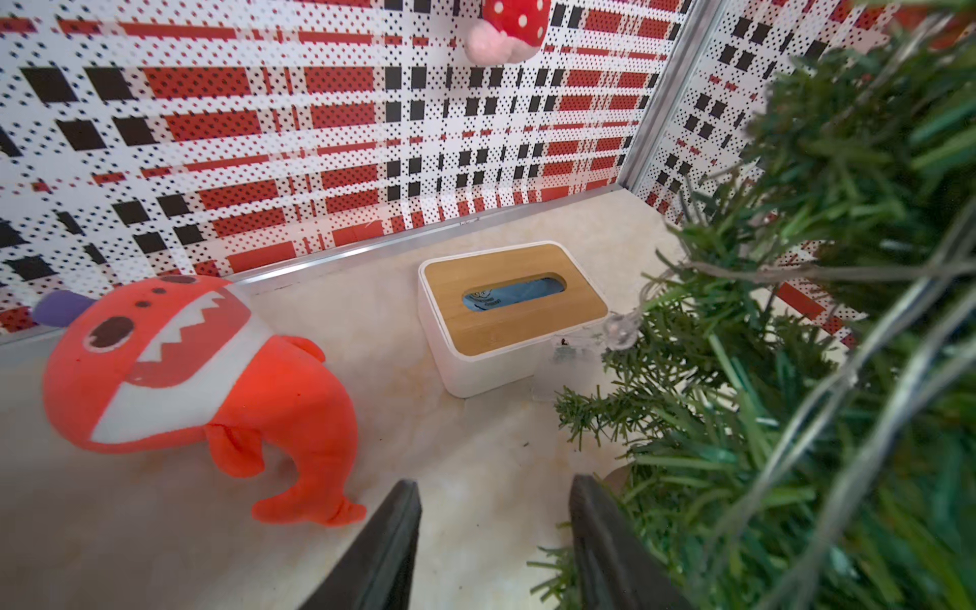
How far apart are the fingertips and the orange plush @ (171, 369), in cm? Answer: ~22.6 cm
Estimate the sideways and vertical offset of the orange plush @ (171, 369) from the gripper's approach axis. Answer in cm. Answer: left by 19.6 cm / down by 4.0 cm
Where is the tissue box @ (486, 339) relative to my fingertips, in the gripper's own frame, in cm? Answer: left by 0.6 cm / down by 7.6 cm / forward by 19.2 cm
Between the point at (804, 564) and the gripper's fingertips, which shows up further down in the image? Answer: the point at (804, 564)
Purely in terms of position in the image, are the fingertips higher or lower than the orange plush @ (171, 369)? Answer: lower
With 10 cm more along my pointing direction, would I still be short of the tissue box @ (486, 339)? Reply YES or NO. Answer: YES
